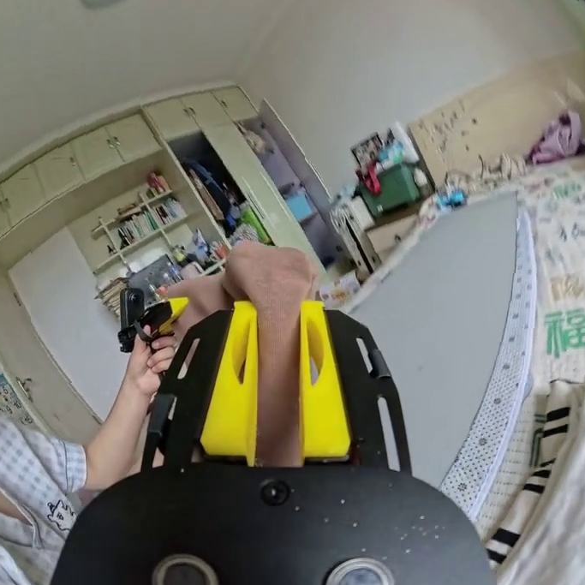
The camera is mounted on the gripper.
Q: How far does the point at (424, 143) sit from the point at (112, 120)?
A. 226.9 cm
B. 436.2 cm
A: B.
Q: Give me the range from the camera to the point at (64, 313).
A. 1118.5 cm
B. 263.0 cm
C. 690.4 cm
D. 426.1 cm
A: B.
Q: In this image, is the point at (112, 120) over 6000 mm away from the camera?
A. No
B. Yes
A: A.
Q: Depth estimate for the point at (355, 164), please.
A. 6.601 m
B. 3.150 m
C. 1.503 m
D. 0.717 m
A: B.
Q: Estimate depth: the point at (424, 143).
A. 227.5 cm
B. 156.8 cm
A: A.
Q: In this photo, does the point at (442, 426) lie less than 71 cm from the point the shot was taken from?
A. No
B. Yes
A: B.
